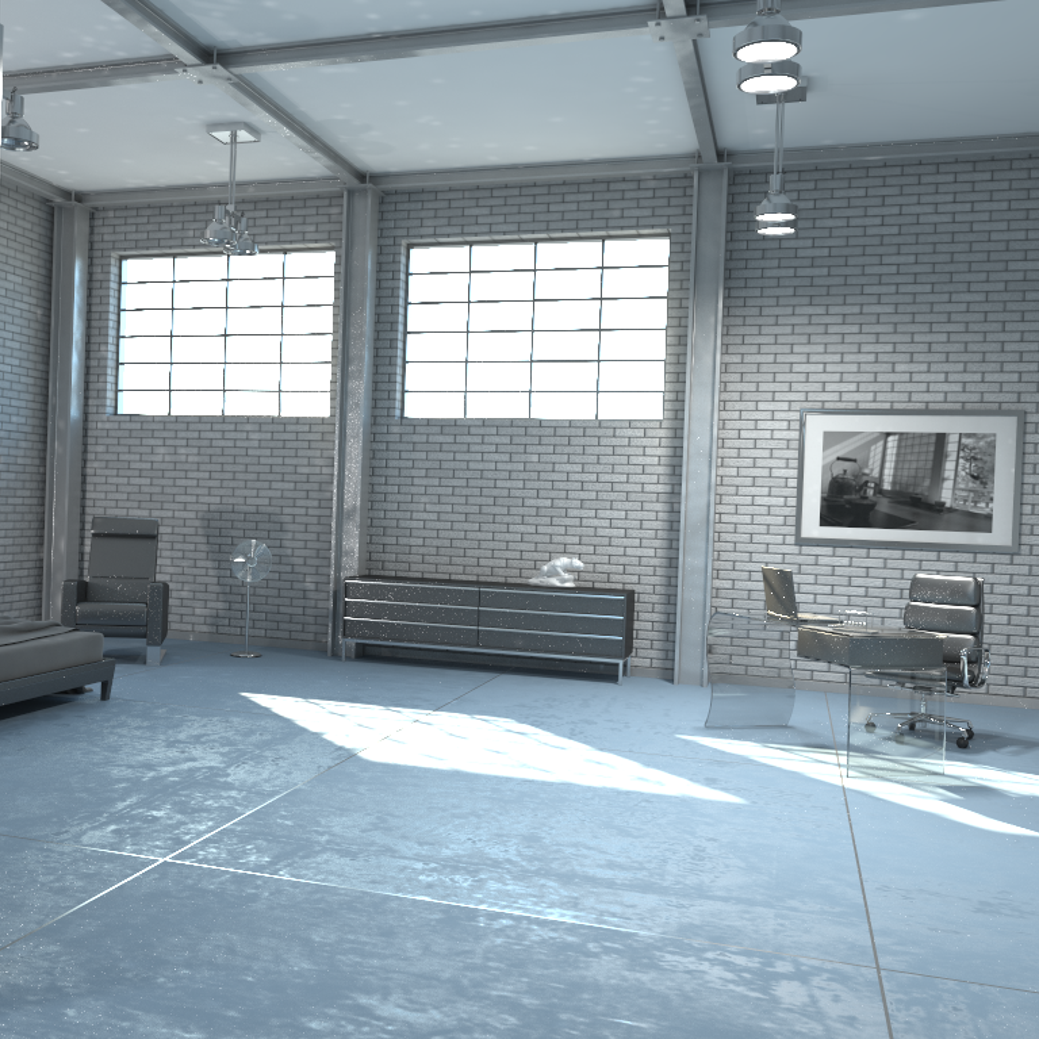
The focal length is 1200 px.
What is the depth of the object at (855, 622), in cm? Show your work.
Opposite edges: (833, 627), (882, 627)
Physical size ~ 25.1 cm
Apparent size = 882 - 833 = 49 px
Distance from the camera = focal length * physical size / apparent size = 1200 * 25.1 / 49 = 614.7 cm
